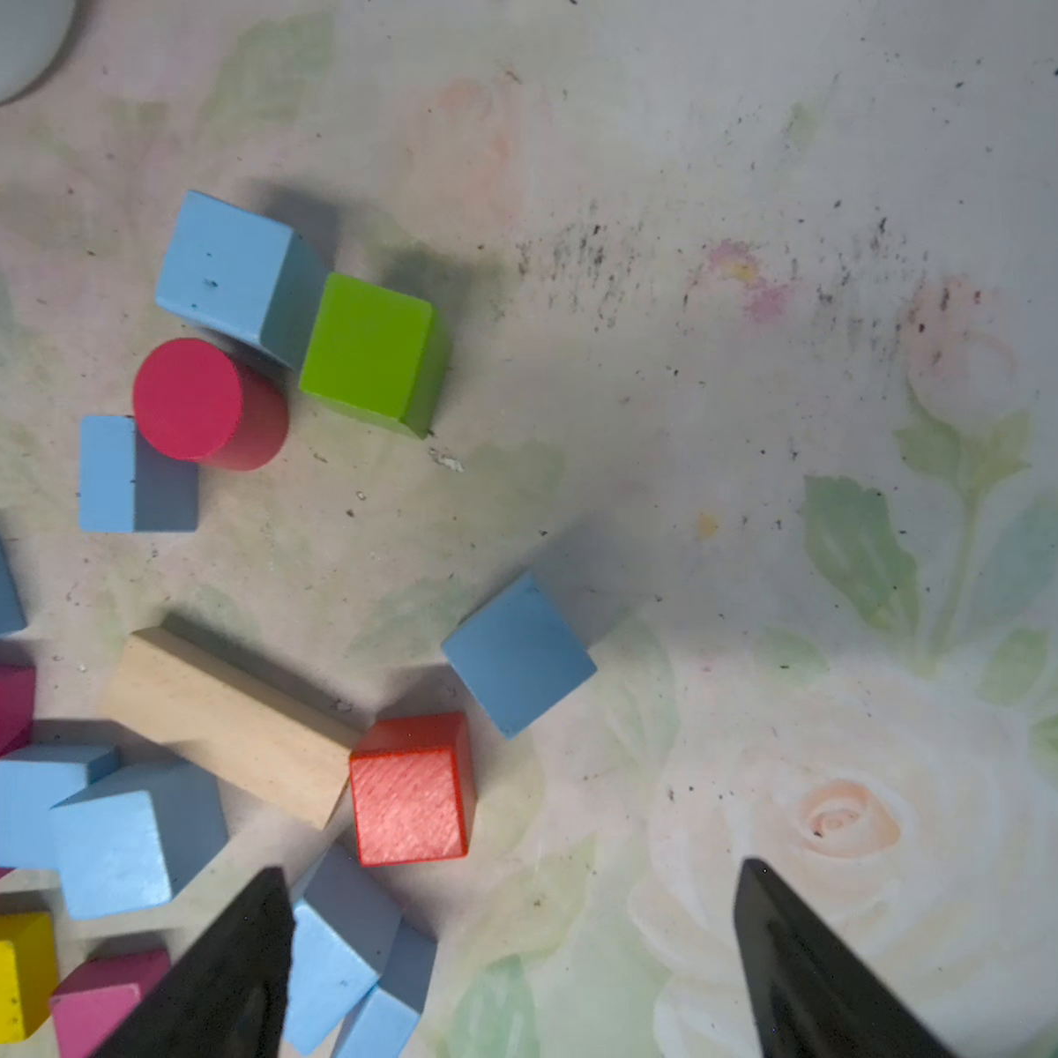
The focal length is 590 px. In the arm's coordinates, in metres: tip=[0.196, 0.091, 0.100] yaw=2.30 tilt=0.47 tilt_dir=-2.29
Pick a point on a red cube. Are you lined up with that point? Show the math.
Red cube: at (412, 762)
Where the gripper would land: (521, 722)
Offset right in the picture ≈ -0.027 m
Offset up in the picture ≈ -0.002 m
Picture right, in the arm's axes = (cos(yaw), sin(yaw)) = (cos(2.30), sin(2.30)) = (-0.666, 0.746)
Picture up, in the arm's axes = (-sin(yaw), cos(yaw)) = (-0.746, -0.666)
Move = offset right * picture right + offset up * picture up = -0.027 * (-0.666, 0.746) + (-0.002) * (-0.746, -0.666) = (0.019, -0.019) m
Target = tip + move = (0.196, 0.091) + (0.019, -0.019) = (0.215, 0.072) m
Distance to move = sqrt(0.019^2 + (-0.019)^2) = 0.027 m
Lined up (within 0.02 m)? 0.027 >= 0.02, so no
